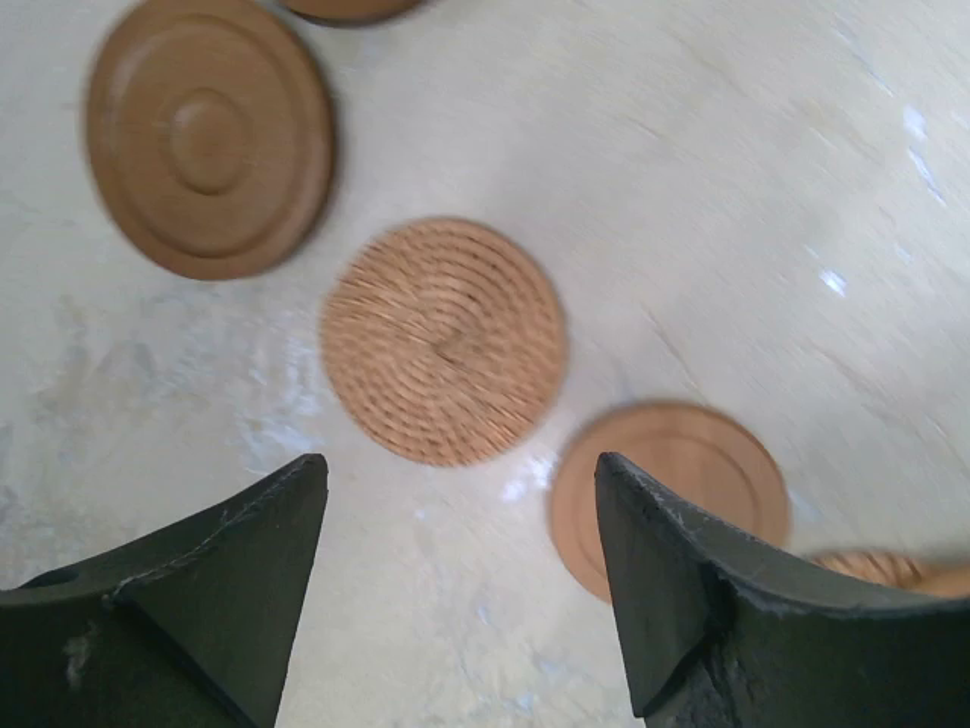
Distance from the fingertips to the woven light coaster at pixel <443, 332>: 9.2 cm.
